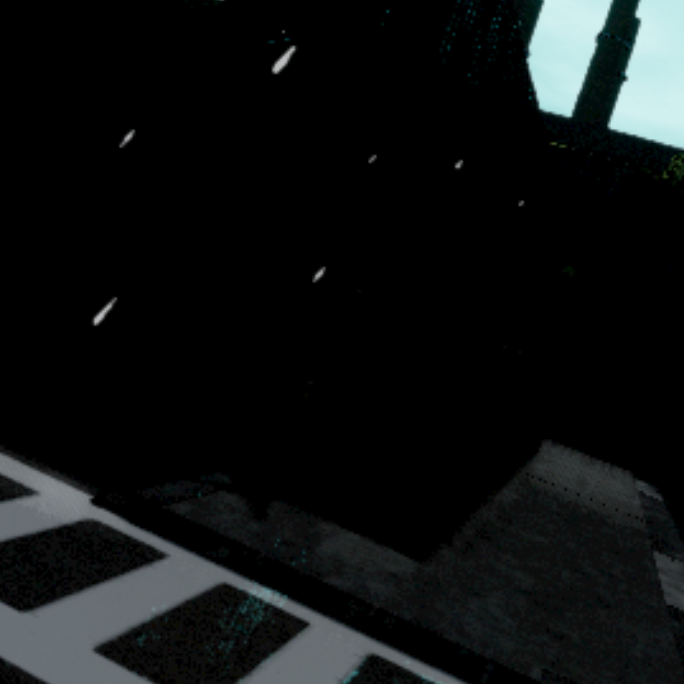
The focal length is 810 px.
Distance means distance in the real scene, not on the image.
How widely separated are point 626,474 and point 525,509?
41.4 feet

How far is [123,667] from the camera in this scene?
18.9 ft

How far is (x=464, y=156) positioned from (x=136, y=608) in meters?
7.60

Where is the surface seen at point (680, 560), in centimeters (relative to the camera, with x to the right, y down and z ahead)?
(624, 388, 1502)

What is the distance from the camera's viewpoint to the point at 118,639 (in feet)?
20.0

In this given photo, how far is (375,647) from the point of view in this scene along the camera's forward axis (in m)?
7.31

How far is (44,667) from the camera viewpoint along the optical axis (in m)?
5.49

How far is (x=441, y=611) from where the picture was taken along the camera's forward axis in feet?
25.8

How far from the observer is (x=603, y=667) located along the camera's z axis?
7836mm

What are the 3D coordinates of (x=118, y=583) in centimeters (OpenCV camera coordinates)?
(-165, 177, 692)

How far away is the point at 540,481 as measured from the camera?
1767 centimetres

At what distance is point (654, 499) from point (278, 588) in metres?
17.6

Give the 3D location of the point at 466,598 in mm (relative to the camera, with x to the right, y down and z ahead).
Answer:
(1296, 2452, 8462)

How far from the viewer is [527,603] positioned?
353 inches

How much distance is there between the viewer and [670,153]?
26.5m
